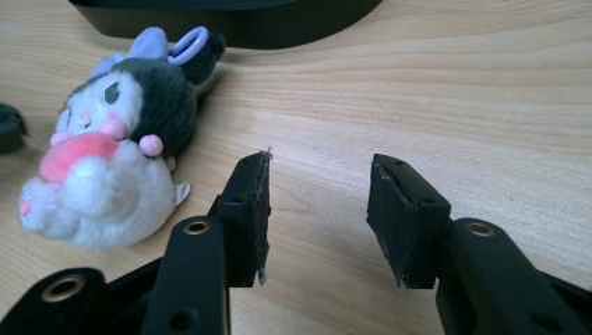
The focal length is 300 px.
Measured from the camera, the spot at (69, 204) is 4 inches away.
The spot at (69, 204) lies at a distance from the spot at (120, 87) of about 2 inches.
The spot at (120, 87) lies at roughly 6 inches from the camera.
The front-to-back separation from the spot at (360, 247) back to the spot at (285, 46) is 3 inches.
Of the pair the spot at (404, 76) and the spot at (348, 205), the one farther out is the spot at (404, 76).
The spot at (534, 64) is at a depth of 6 inches.
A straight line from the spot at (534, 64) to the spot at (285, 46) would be 5 inches long.
